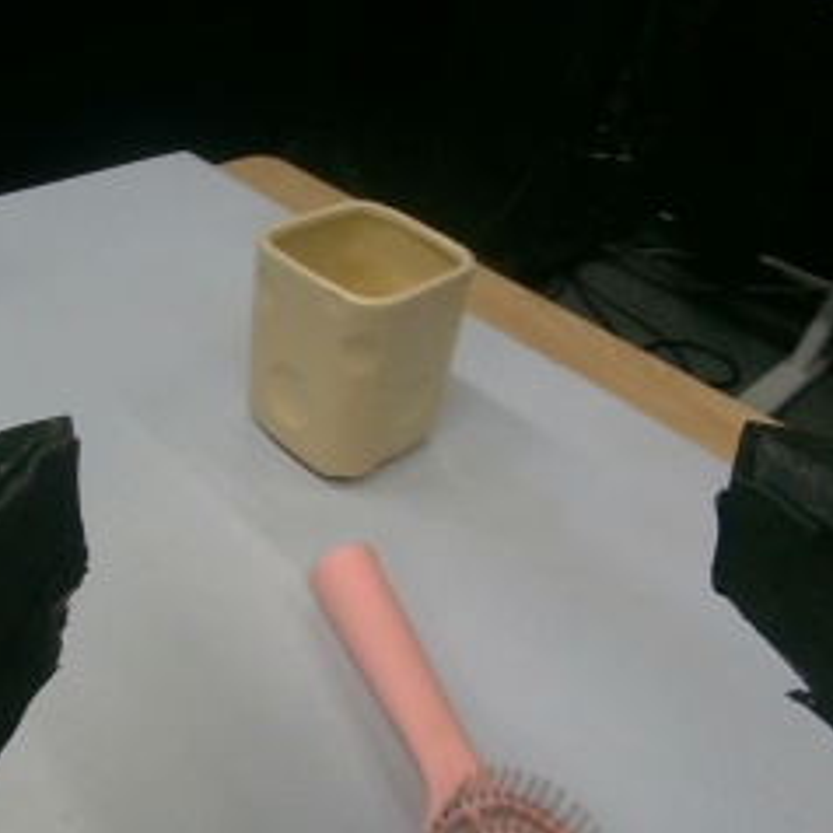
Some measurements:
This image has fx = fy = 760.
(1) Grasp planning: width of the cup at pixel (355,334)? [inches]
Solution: Around 3.8 inches across.
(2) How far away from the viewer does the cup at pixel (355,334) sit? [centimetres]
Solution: Estimated at 31.8 centimetres.
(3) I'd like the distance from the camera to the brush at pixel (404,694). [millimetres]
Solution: I'd estimate 273 millimetres.
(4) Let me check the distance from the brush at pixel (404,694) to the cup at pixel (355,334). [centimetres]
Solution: Around 14.3 centimetres.
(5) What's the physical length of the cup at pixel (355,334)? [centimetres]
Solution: It's 13.7 centimetres long.
